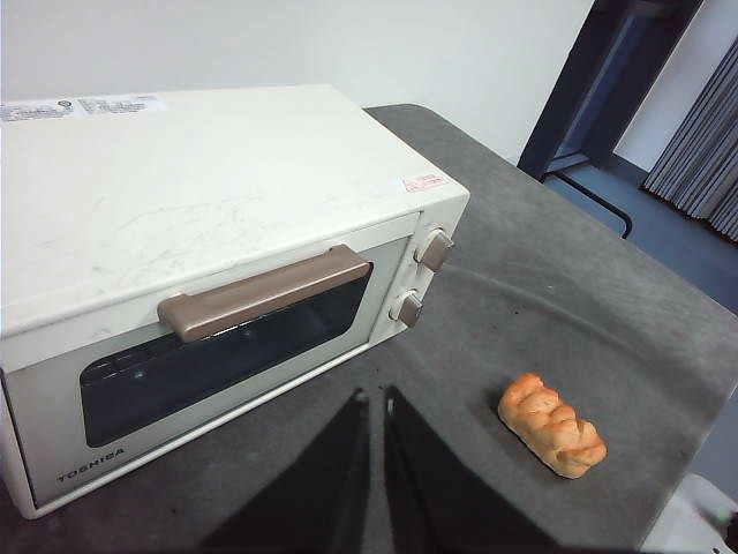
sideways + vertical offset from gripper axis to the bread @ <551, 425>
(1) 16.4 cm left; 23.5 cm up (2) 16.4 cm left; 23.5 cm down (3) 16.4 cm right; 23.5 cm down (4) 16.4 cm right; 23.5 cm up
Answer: 3
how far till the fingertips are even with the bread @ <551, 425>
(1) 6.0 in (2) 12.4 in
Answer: 2
